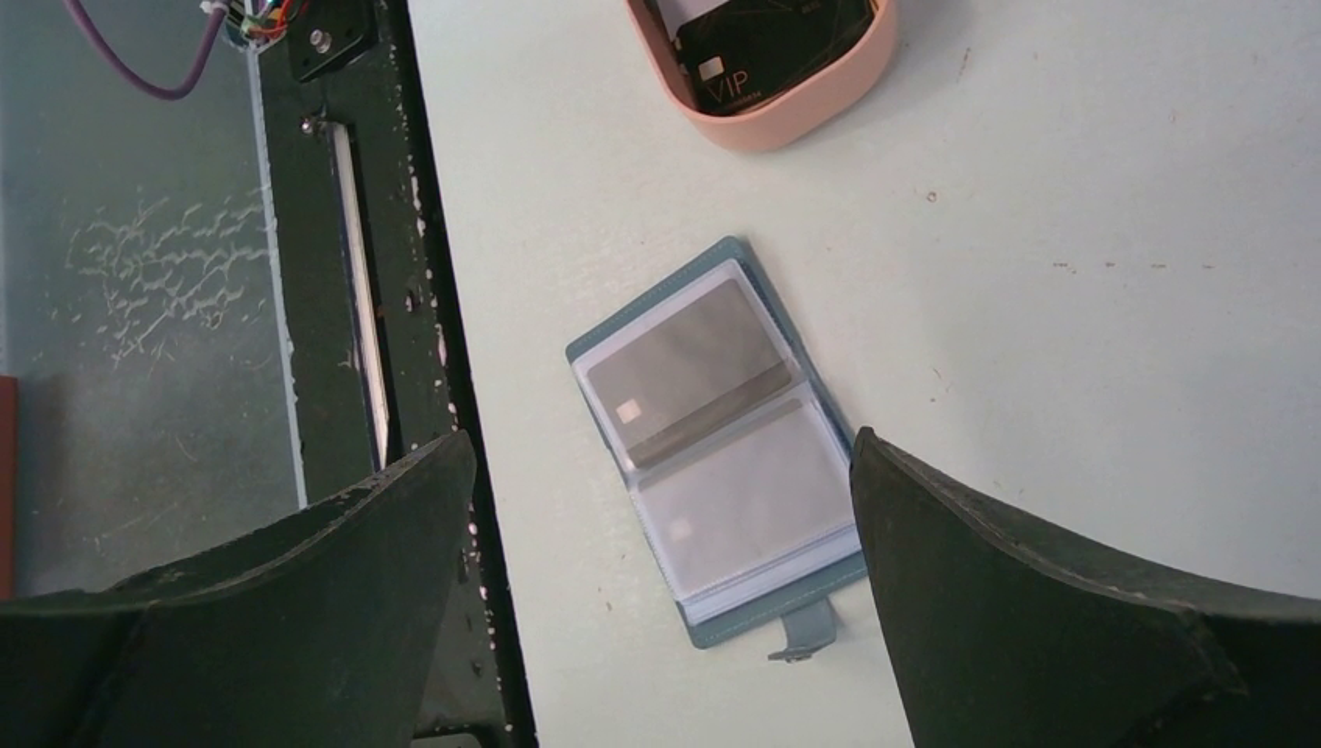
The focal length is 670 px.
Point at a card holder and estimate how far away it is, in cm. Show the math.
Pixel: (722, 427)
Endpoints: (659, 283), (802, 607)
Size in the image = √((802 − 659)² + (607 − 283)²) = 354 px
Actual size ≈ 15.8 cm
Distance = focal length × actual size ÷ size in the image = 670 × 15.8 ÷ 354 = 29.9 cm
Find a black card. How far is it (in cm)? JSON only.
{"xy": [759, 45], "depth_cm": 30.9}
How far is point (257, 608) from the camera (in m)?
0.070
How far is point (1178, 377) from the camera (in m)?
0.240
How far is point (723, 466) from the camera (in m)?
0.294
